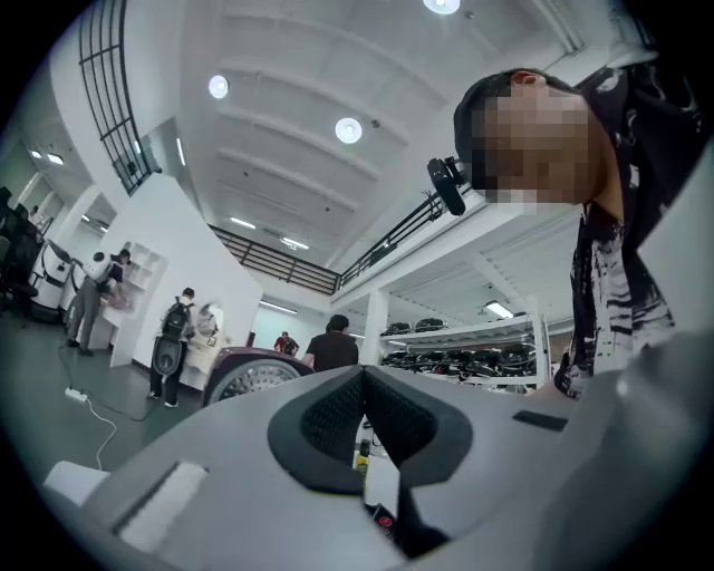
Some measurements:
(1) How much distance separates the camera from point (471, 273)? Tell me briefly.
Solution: 2.45 m.
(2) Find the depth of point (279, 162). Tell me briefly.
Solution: It's about 4.66 m away.
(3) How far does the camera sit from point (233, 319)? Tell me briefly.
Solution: It's about 2.45 m away.
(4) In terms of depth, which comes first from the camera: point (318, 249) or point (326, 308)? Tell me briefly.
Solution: Point (326, 308), it seems.
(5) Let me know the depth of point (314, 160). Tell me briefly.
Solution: Around 4.57 m.
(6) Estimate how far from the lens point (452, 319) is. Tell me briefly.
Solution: Point (452, 319) sits about 4.62 m away.
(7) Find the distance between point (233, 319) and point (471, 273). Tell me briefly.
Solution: Around 4.02 m.
